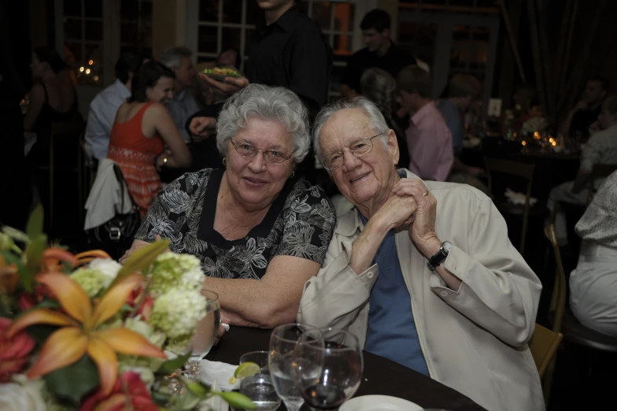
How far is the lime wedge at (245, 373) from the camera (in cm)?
126.2
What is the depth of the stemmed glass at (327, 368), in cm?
99.1
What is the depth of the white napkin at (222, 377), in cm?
135.3
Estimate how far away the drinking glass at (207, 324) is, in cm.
119.2
